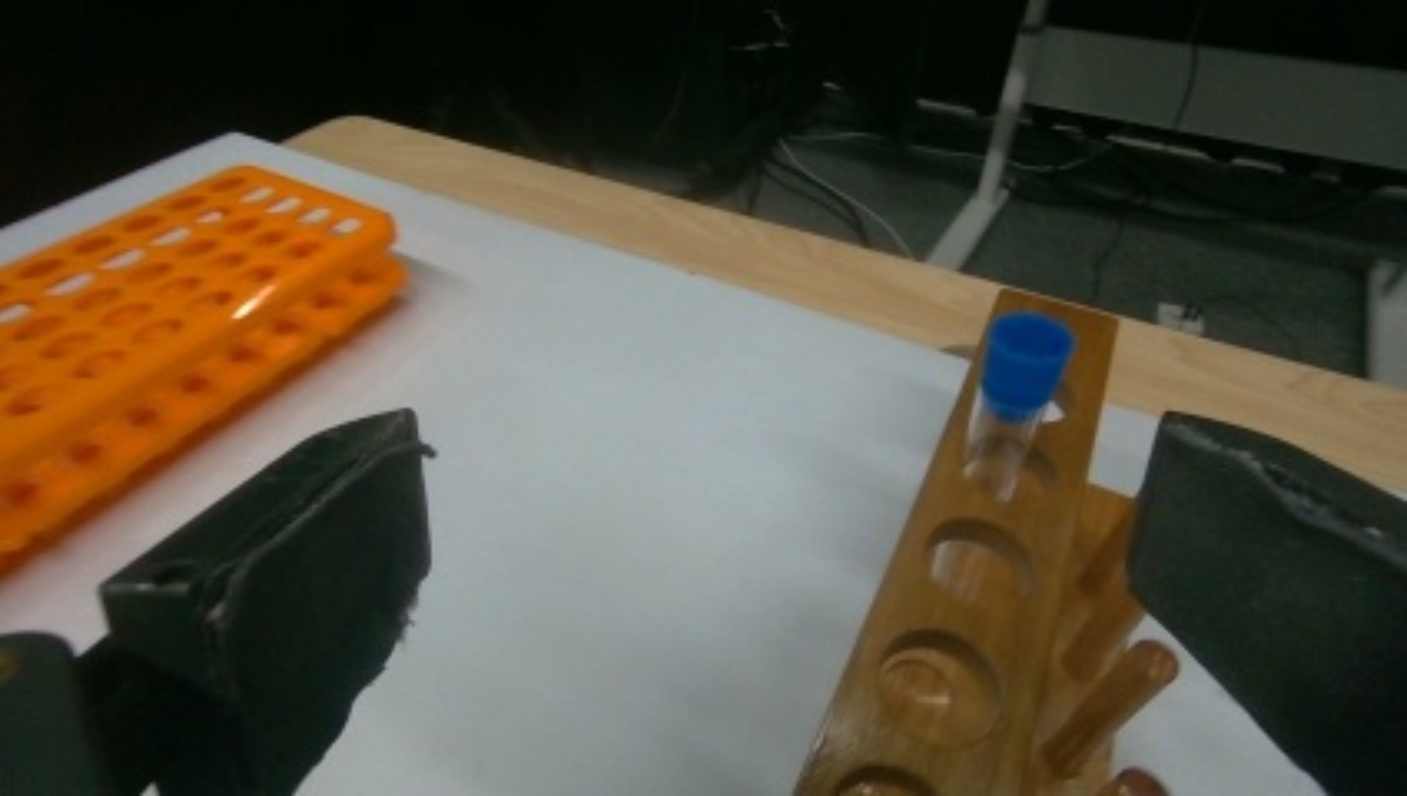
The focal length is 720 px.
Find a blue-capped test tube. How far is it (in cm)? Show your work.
Position in the image: (1027, 339)
Edge pixels: (980, 391), (1045, 417)
Size in the image = sqrt((1045 - 980)**2 + (417 - 391)**2) = 70 px
Real size ~ 1.5 cm
Depth = focal length * real size / size in the image = 720 * 1.5 / 70 = 15.4 cm
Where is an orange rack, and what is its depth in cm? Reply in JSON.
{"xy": [167, 306], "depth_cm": 29.4}
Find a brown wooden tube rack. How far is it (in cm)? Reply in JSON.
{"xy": [960, 694], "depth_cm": 13.5}
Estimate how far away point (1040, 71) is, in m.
1.422
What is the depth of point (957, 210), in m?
1.652
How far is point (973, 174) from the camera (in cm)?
177.7
